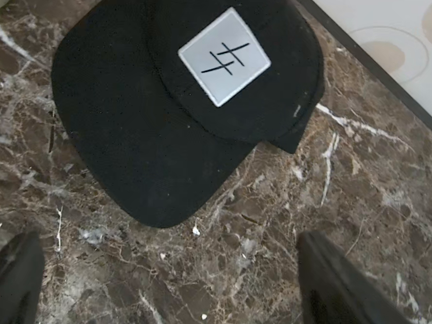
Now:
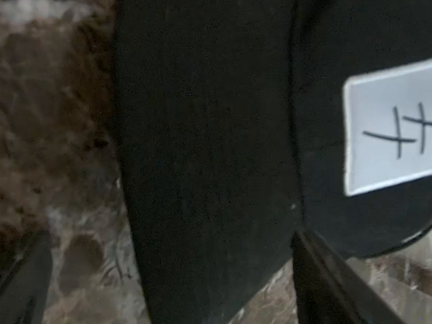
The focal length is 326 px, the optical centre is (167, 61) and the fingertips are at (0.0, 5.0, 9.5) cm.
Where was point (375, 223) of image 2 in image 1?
[256, 113]
